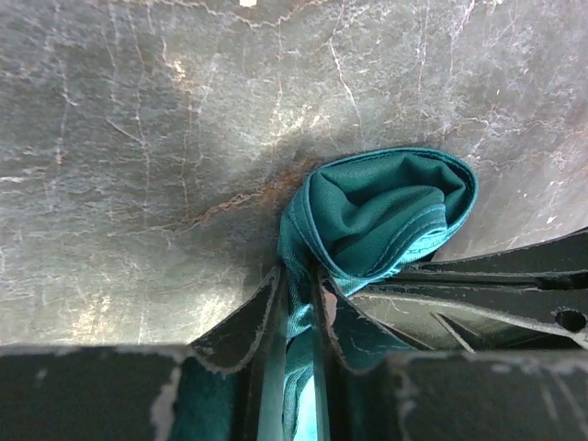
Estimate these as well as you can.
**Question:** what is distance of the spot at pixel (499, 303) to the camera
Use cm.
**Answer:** 14.2 centimeters

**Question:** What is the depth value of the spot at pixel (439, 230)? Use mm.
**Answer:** 131 millimeters

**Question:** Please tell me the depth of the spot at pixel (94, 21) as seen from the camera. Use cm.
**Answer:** 7.9 centimeters

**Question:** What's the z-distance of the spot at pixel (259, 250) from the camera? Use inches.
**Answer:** 5.5 inches

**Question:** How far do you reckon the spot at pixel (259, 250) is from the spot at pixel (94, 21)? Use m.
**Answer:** 0.083 meters

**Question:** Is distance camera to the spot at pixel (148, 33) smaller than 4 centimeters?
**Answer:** no

